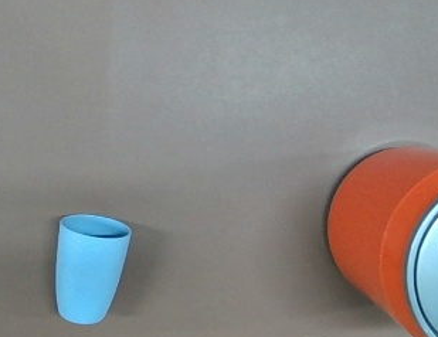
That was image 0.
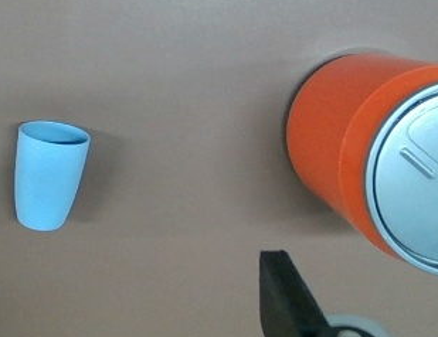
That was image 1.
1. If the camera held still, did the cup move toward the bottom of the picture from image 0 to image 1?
No.
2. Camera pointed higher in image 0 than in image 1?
Yes.
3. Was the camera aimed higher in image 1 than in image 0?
No.
